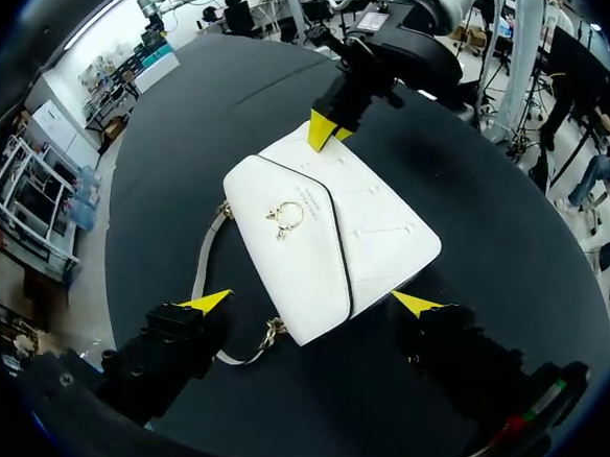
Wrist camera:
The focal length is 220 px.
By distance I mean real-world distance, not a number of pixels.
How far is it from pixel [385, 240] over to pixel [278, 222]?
0.089 metres
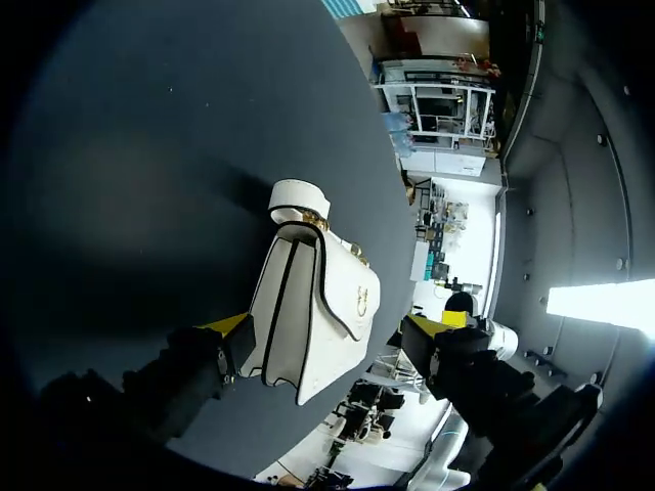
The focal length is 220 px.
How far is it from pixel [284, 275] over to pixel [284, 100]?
0.148 metres
